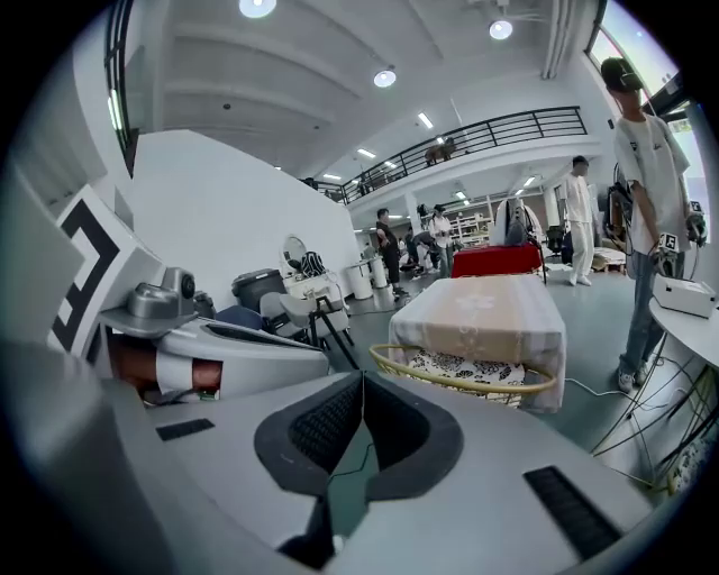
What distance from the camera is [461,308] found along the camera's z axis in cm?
62.6

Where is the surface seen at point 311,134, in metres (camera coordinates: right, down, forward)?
(-1.522, -4.541, 3.857)

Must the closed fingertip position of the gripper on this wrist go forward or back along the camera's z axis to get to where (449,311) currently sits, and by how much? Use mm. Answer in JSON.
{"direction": "forward", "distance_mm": 523}

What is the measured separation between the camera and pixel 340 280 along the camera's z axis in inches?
137.96

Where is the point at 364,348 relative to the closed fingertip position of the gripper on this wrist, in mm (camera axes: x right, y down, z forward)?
(20, 605, 1654)

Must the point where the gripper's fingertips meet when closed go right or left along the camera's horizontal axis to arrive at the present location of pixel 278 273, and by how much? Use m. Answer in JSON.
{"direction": "left", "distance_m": 1.004}

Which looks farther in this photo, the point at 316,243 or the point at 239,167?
the point at 316,243

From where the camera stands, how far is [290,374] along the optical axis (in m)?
0.080

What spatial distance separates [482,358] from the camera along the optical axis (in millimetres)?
484

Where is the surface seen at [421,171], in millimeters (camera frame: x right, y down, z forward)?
(1527, -3050, 3777)

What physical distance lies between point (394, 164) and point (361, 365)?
5334mm

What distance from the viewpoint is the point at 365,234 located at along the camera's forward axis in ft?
18.566

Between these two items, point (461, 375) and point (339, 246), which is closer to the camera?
point (461, 375)

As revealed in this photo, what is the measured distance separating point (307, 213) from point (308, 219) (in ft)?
0.381

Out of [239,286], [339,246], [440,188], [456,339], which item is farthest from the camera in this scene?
[440,188]

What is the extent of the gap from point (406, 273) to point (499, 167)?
3.696 meters

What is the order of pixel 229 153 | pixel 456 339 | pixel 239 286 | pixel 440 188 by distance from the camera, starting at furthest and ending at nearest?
1. pixel 440 188
2. pixel 229 153
3. pixel 239 286
4. pixel 456 339

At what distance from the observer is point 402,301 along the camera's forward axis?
9.164 ft

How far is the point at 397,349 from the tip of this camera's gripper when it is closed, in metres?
0.681

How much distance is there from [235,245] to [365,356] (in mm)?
2174

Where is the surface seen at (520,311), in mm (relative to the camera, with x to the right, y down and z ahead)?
(545, 83, 458)

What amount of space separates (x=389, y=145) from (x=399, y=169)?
2.949ft

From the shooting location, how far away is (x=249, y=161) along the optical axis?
2126 mm

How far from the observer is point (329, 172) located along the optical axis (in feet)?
17.074

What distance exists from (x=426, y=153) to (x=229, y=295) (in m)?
5.514

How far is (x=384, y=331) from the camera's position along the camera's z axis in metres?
2.014

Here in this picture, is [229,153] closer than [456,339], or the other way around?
[456,339]
